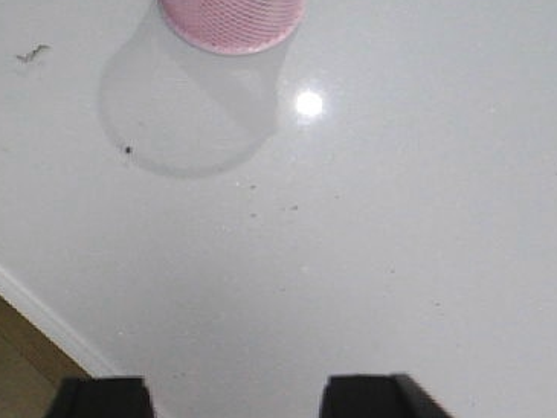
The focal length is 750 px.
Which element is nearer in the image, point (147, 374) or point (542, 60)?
point (147, 374)

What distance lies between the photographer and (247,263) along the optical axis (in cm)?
35.9

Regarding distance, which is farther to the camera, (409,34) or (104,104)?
(409,34)

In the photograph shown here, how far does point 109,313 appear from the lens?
1.113 ft

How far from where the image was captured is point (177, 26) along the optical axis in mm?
402

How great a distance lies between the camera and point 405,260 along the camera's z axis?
370 millimetres

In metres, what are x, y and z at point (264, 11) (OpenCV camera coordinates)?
(-0.007, -0.099, 0.380)

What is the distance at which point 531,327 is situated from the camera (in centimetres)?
36.5

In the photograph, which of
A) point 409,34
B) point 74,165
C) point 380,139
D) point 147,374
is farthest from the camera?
point 409,34

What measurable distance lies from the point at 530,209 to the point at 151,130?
0.195 meters

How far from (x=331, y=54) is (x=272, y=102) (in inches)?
1.81

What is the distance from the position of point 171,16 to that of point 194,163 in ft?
0.281

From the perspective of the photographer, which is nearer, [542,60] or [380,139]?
[380,139]

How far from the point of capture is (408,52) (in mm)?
420

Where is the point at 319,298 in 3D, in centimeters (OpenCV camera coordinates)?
(1.9, 4.2, 35.6)

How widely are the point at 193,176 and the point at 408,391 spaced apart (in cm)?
27.8

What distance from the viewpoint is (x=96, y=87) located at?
386mm

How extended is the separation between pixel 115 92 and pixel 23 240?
92mm

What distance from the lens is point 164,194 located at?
1.205 ft

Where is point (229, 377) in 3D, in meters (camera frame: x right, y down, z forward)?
(-0.022, 0.076, 0.335)

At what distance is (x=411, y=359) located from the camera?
351 mm

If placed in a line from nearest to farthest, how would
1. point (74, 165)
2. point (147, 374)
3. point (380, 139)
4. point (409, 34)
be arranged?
point (147, 374), point (74, 165), point (380, 139), point (409, 34)

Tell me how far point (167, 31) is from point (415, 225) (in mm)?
167
